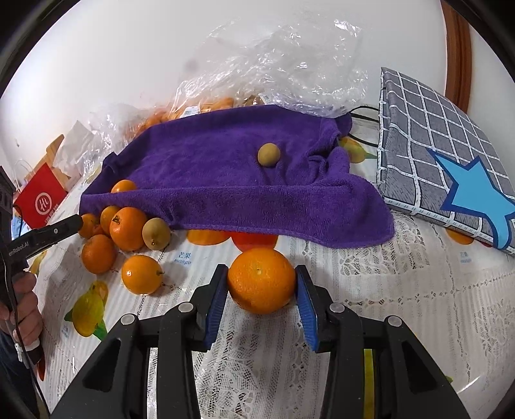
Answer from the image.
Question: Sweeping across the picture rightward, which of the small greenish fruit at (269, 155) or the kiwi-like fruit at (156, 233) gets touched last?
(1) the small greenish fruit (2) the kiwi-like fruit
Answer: 1

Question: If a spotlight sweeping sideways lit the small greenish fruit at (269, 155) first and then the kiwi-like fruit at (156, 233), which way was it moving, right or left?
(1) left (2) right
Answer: 1

